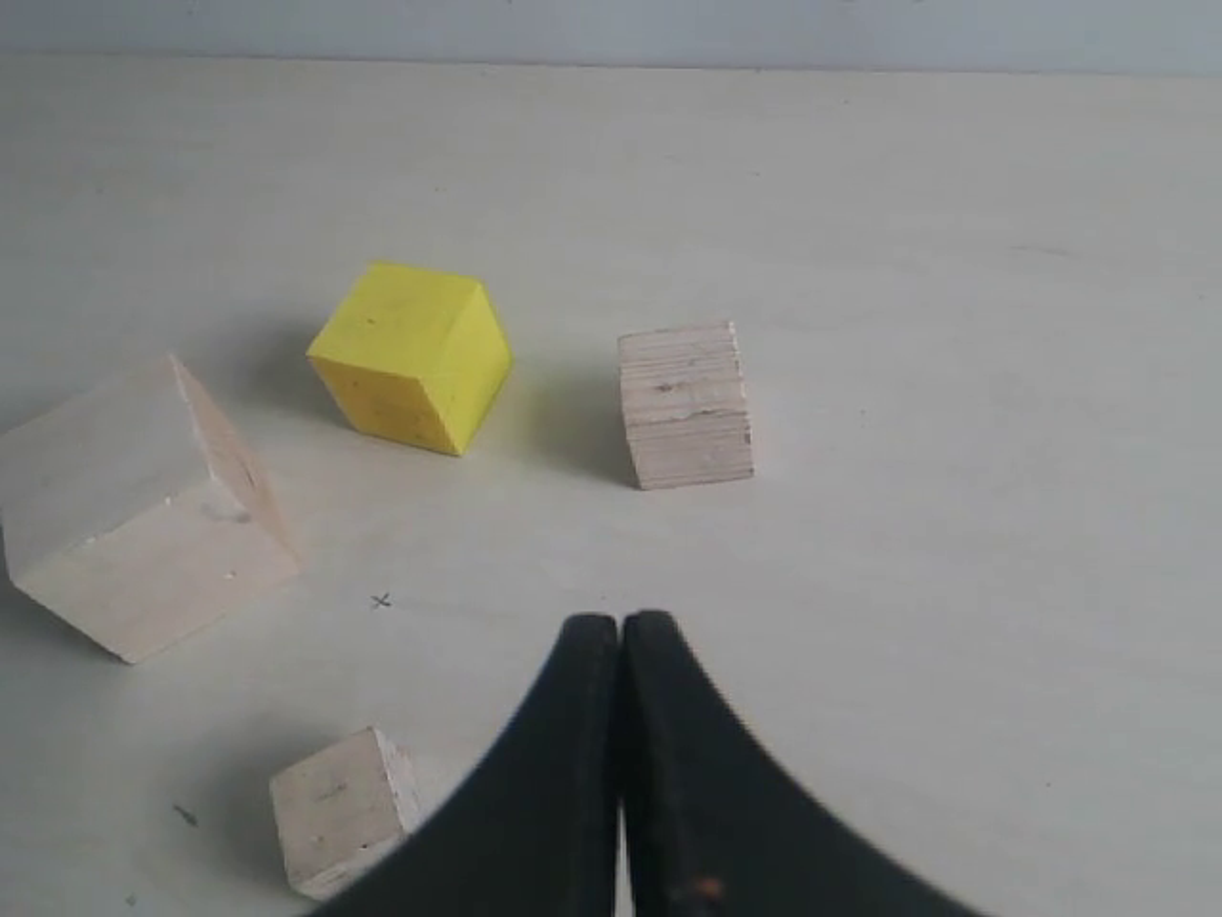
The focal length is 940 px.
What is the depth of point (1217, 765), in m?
0.31
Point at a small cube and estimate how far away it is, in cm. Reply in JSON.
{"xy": [680, 373], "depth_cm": 38.6}
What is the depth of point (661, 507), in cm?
40.7
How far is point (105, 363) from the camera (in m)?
0.52
